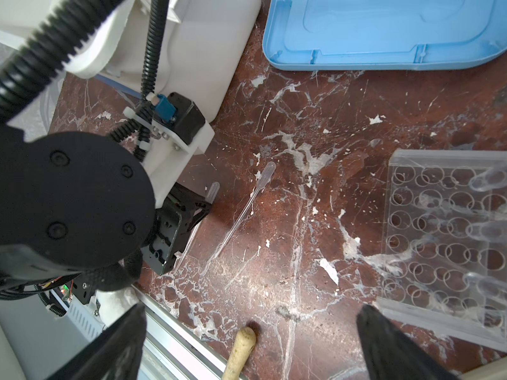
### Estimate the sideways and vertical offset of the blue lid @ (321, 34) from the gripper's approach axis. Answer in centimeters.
9.1 cm right, 12.9 cm up

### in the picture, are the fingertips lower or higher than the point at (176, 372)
higher

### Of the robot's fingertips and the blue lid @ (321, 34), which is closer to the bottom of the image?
the robot's fingertips

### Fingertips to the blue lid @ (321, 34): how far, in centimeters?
roughly 29.5 cm

